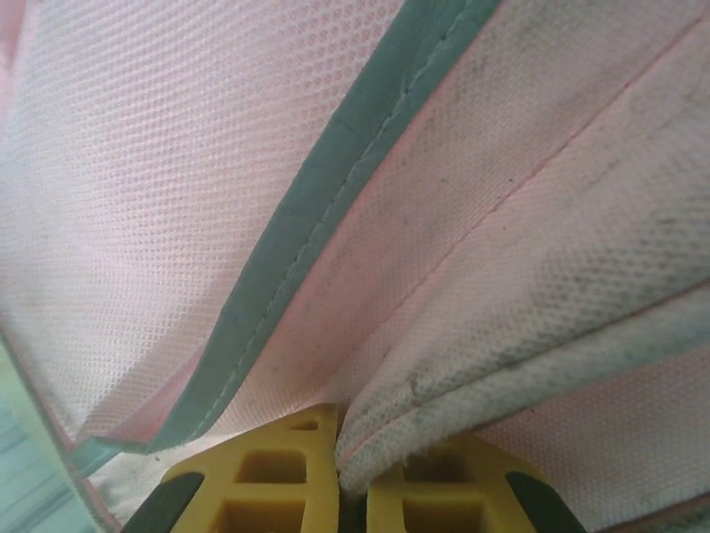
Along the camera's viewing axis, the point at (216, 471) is 63 millimeters out.
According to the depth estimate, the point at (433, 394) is 71 millimeters from the camera.
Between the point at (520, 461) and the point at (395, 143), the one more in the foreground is the point at (520, 461).
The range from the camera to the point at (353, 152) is 92 millimeters.
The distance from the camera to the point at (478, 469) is 64 millimeters.
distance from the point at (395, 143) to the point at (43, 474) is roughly 799 millimeters
